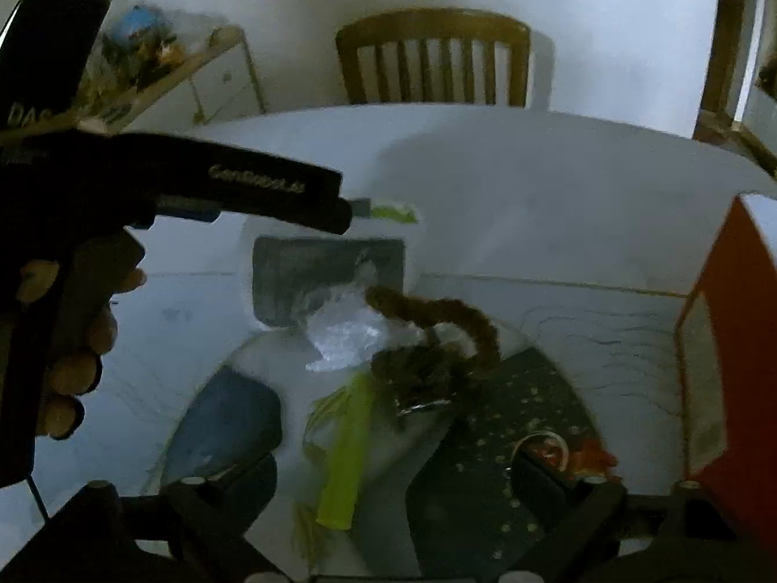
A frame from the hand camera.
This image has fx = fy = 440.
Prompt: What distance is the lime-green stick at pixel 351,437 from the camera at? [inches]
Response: Roughly 9 in from the viewpoint.

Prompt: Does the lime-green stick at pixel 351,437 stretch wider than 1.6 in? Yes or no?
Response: no

